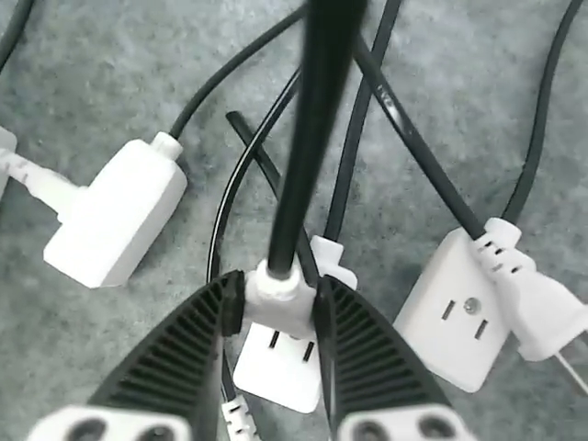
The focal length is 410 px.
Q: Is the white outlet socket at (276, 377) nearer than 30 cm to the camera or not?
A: Yes
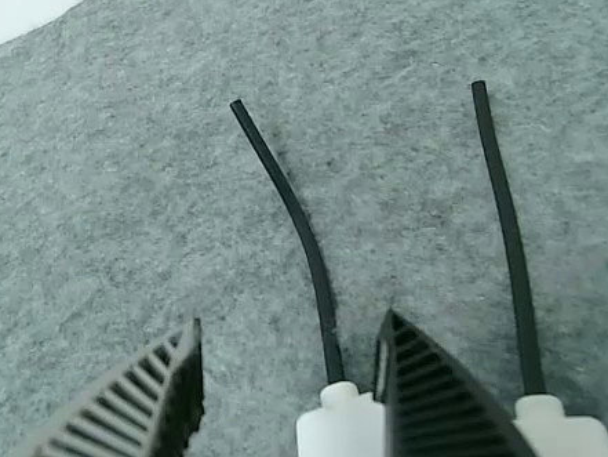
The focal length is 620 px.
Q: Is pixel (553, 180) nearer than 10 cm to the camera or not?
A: No
